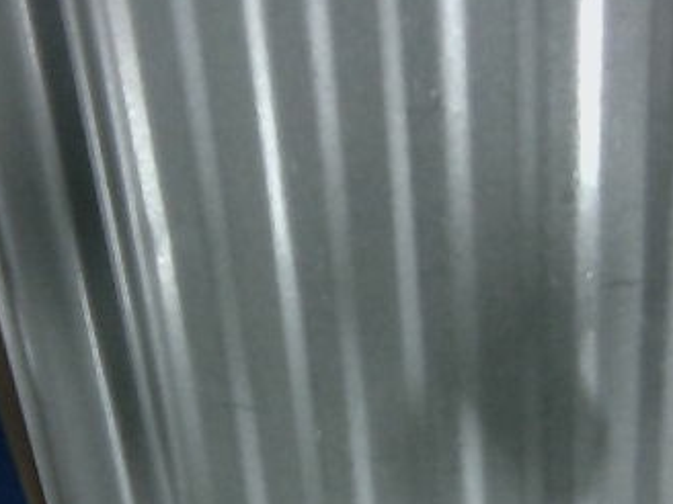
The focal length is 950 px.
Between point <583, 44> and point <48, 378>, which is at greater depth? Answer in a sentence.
I think point <48, 378>.
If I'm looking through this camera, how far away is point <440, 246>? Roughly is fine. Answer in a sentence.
It's roughly 6 in from the lens.
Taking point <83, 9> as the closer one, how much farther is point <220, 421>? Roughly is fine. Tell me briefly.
Around 1 in, I think.
